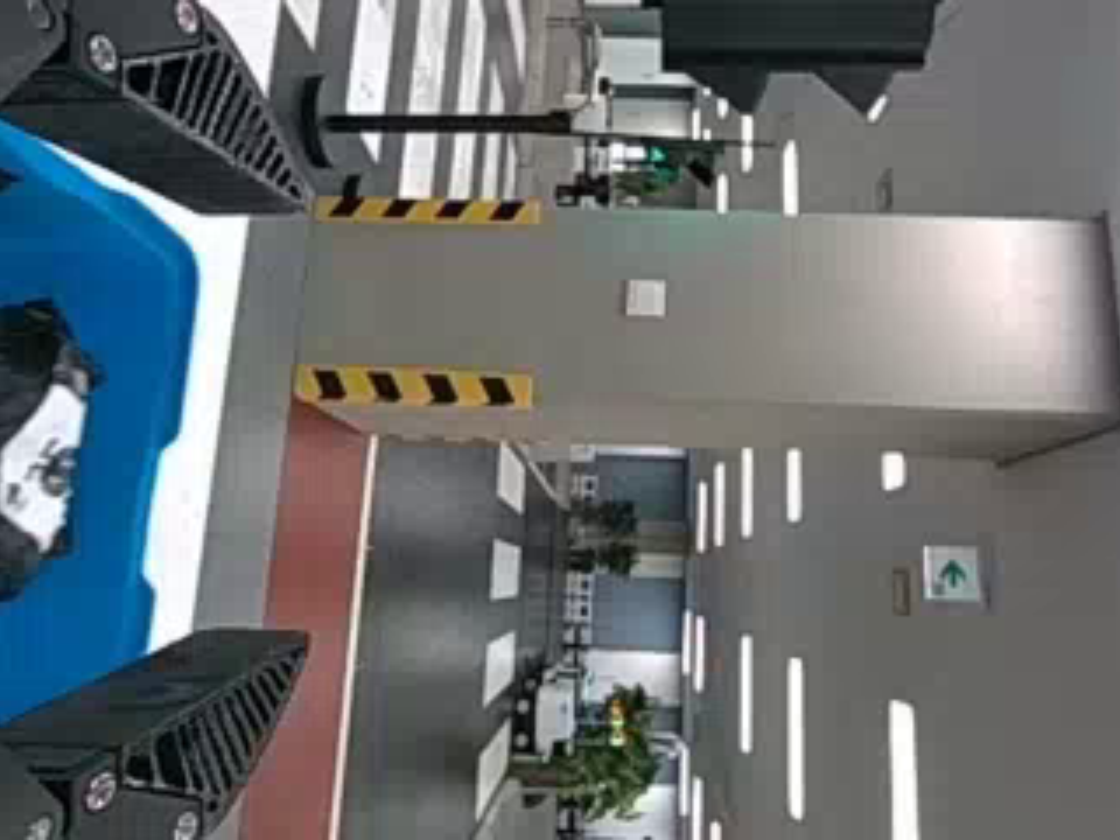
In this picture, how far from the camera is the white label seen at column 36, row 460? 338 millimeters.
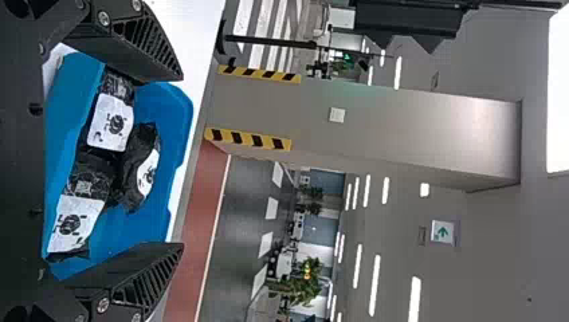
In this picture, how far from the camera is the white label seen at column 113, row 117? 369 millimeters.
